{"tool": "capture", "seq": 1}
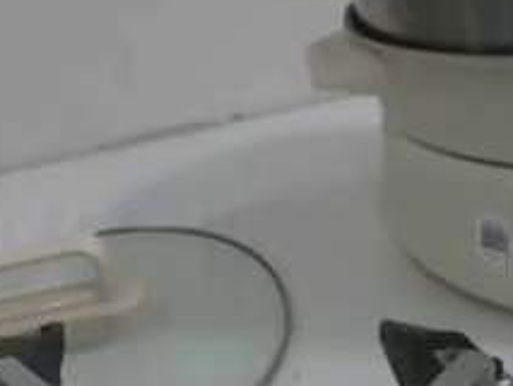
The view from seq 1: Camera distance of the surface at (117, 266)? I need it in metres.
0.562
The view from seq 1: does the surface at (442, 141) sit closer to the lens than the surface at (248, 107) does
yes
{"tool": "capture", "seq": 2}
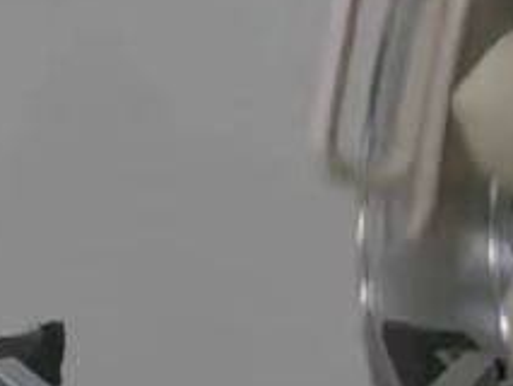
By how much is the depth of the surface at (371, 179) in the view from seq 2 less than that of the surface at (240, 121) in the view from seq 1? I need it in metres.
0.383
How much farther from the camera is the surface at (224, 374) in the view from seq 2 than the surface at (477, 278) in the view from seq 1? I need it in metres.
0.224
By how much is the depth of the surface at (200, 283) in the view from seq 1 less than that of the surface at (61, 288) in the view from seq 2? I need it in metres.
0.091
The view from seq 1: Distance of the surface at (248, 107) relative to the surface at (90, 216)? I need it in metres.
0.223
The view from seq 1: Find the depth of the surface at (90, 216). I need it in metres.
0.658
